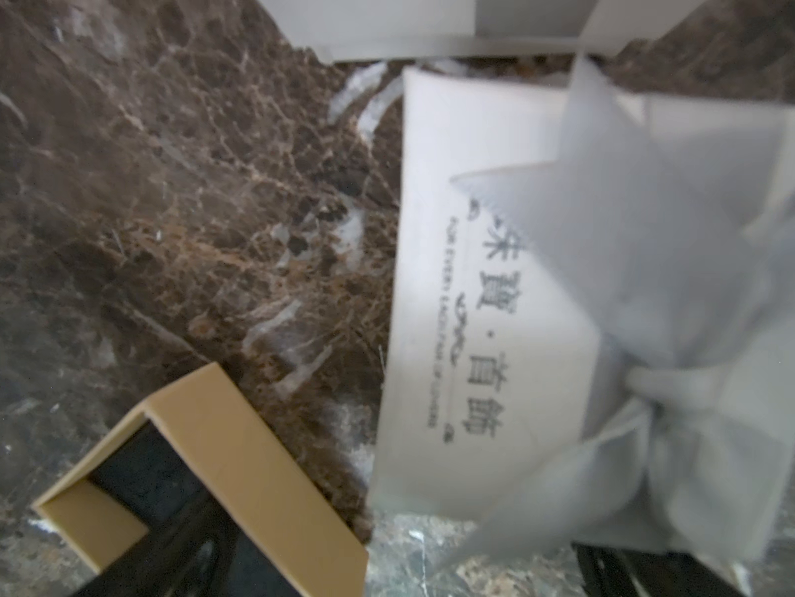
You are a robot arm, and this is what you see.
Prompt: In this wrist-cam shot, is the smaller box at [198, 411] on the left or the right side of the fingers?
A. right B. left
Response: B. left

